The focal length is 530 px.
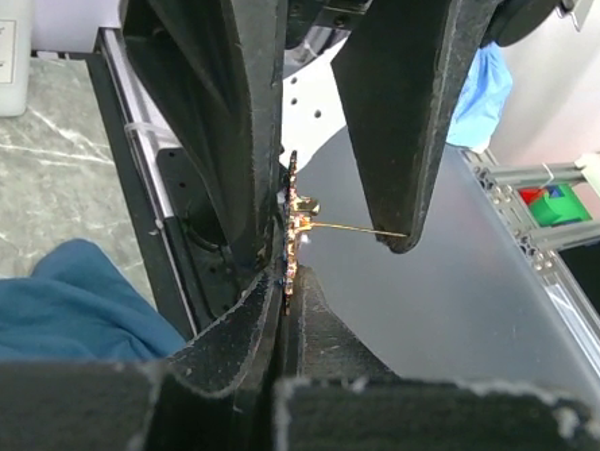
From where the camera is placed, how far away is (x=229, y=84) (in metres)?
0.13

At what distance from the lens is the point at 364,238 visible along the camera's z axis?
630 millimetres

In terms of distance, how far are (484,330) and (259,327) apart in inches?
23.39

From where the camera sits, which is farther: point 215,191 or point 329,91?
point 329,91

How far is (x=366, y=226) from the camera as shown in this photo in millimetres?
641

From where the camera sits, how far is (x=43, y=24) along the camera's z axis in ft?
1.96

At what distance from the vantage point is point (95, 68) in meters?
0.60

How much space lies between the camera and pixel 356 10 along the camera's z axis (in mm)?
167

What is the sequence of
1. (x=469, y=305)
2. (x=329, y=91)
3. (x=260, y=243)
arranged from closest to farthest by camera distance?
1. (x=260, y=243)
2. (x=329, y=91)
3. (x=469, y=305)

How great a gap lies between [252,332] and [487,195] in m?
0.77

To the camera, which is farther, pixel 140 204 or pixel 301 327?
pixel 140 204

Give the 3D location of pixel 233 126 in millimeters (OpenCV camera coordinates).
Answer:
(-16, -24, 128)

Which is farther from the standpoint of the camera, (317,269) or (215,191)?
(317,269)

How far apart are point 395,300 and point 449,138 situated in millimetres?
329

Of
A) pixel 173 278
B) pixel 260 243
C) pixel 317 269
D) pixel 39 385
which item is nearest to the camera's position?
pixel 39 385

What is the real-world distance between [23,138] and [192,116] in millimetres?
435

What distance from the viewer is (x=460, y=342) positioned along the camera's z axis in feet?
1.99

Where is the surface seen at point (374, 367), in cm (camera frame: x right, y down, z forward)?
(1.1, 2.1, 7.9)

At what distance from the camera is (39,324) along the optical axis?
1.308 ft

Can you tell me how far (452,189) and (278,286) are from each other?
2.242 feet

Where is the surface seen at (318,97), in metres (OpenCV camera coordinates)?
(0.015, -0.101, 0.415)

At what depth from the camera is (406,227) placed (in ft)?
0.49

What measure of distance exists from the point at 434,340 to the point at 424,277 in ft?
0.27
